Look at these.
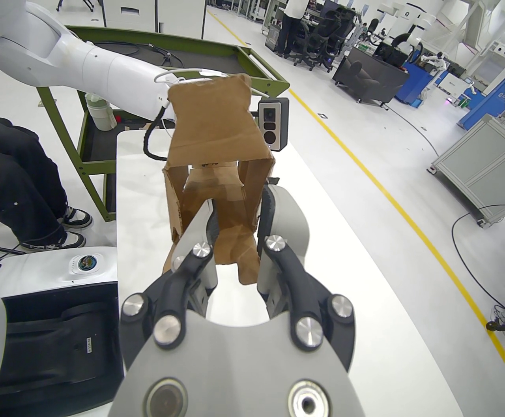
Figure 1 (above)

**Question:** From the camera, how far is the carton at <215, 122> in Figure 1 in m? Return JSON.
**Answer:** {"answer_m": 0.12}

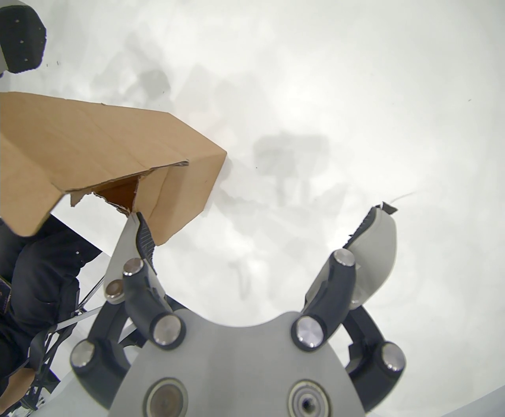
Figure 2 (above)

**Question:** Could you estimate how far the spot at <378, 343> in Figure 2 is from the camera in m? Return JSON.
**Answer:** {"answer_m": 0.07}

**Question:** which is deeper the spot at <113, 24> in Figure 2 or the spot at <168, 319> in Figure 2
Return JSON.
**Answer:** {"answer": "spot at <113, 24> in Figure 2"}

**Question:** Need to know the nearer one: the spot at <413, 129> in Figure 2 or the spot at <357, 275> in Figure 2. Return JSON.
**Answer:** {"answer": "spot at <357, 275> in Figure 2"}

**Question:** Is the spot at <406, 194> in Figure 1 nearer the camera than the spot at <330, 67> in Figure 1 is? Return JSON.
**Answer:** {"answer": true}

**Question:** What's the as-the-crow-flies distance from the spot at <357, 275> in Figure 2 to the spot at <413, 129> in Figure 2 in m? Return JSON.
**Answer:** {"answer_m": 0.15}

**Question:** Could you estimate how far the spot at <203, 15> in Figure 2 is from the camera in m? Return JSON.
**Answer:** {"answer_m": 0.17}

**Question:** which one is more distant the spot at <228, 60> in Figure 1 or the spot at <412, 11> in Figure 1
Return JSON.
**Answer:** {"answer": "spot at <412, 11> in Figure 1"}

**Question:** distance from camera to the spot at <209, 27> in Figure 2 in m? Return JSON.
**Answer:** {"answer_m": 0.17}

